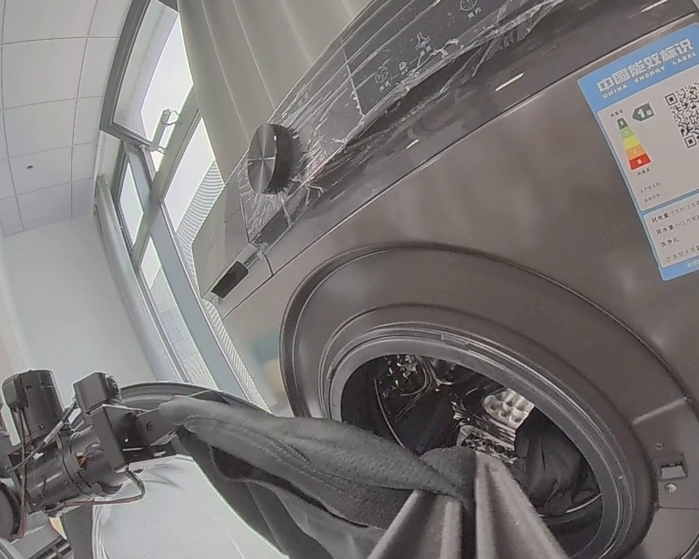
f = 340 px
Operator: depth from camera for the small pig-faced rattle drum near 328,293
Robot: small pig-faced rattle drum not found
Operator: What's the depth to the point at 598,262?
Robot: 14.1 cm
